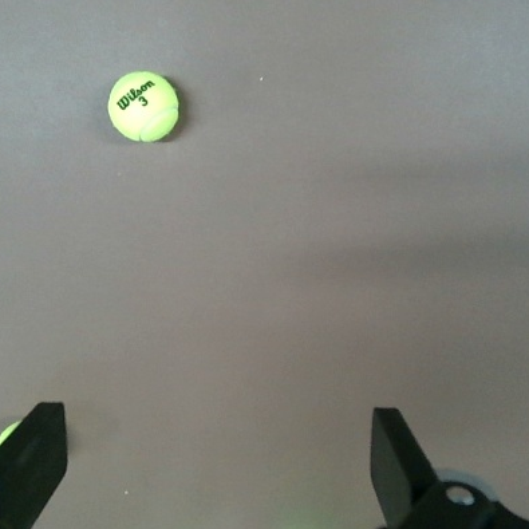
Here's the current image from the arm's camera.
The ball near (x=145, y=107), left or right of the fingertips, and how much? For the fingers to line up with the ball near (x=145, y=107), the hand should shift 3.6 inches to the left.
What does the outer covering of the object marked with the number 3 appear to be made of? Fuzzy felt
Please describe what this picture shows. The picture shows a yellow-green Wilson tennis ball on a plain grey surface, with a second yellow-green object partly hidden behind one of the two black gripper fingers at the bottom edge.
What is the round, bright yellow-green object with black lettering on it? A tennis ball
